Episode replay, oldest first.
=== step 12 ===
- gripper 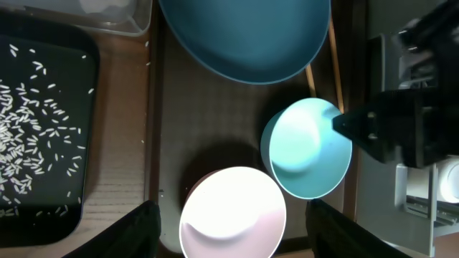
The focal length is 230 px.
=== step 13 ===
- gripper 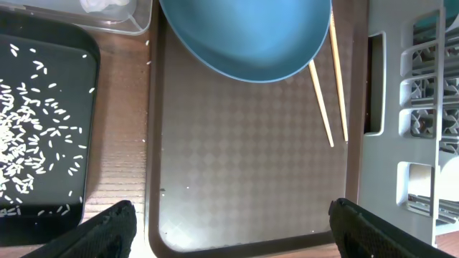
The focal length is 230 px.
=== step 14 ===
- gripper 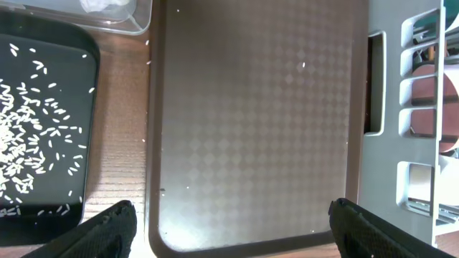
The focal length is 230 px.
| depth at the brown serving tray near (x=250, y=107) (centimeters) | 29.6 |
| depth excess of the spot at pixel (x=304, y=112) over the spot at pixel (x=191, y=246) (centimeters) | 4.9 |
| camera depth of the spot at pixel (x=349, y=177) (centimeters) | 34.9 |
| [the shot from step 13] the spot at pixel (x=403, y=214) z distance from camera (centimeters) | 30.2 |
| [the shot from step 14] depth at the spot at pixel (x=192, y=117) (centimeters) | 27.0 |
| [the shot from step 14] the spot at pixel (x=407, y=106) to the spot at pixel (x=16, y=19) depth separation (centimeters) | 10.7 |
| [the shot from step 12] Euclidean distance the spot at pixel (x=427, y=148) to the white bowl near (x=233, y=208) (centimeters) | 20.1 |
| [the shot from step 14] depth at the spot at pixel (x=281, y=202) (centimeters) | 31.4 |
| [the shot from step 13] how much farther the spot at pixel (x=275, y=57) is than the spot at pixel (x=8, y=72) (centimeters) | 7.7 |
